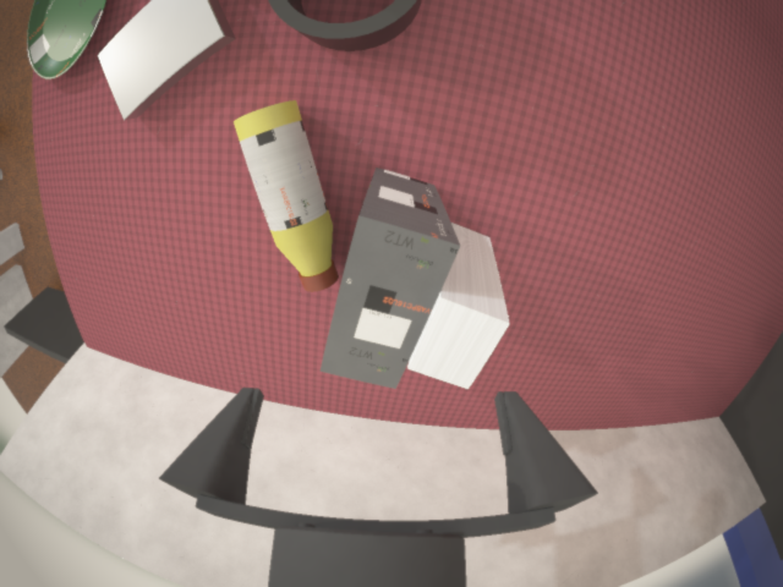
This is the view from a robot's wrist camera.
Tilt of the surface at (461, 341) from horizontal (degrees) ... 10
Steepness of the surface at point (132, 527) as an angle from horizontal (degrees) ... 90
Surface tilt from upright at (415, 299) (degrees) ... 90
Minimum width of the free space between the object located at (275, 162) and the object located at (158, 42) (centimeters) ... 6.6
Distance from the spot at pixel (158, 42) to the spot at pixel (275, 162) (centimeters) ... 15.3
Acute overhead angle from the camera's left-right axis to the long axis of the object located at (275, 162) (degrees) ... 78
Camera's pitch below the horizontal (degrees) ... 58
